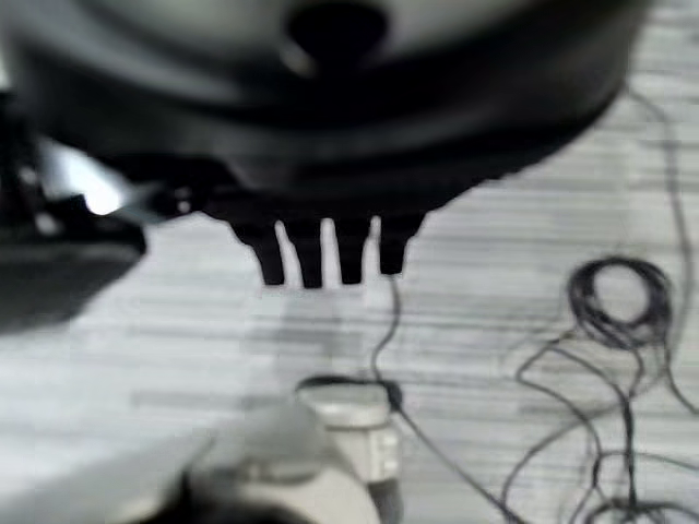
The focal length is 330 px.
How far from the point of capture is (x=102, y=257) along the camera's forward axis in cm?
15.1

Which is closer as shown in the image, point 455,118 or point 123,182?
point 455,118

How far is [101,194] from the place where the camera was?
113 millimetres

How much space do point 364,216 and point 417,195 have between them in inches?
0.82

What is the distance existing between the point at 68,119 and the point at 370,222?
0.272ft

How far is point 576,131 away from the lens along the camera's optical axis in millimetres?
65

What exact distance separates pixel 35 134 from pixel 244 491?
196 mm

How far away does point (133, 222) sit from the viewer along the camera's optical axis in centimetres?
12.8

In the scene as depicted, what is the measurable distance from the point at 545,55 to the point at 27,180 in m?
0.184

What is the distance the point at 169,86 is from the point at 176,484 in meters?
0.220

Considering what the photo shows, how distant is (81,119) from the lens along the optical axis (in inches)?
2.57

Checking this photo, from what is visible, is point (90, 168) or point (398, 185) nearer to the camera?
point (398, 185)

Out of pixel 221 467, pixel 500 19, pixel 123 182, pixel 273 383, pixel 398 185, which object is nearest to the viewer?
pixel 500 19

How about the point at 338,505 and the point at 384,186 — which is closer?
the point at 384,186

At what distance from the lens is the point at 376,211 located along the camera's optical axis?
7.8cm

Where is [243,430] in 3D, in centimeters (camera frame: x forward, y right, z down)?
(28.5, -9.1, 13.6)

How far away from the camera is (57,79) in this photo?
0.213 feet

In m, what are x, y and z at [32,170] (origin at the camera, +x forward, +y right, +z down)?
(0.136, -0.131, -0.042)

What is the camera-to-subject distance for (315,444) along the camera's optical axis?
0.280 meters

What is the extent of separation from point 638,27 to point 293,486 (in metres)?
0.241

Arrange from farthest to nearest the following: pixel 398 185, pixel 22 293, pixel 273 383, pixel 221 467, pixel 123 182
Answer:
1. pixel 273 383
2. pixel 221 467
3. pixel 22 293
4. pixel 123 182
5. pixel 398 185

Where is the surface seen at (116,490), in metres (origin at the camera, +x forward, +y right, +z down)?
(0.187, -0.133, 0.124)

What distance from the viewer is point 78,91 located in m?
0.055
